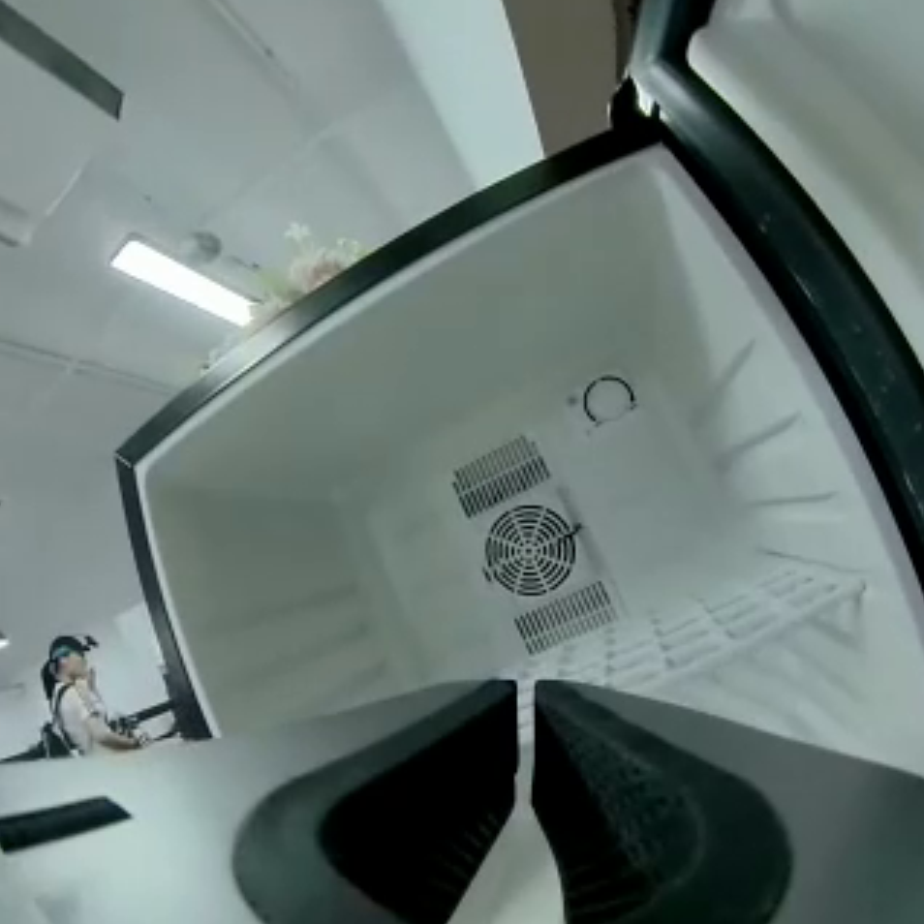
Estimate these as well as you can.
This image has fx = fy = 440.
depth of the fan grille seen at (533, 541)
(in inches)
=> 15.2 inches
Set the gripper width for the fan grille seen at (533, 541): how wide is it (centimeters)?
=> 7.8 centimeters
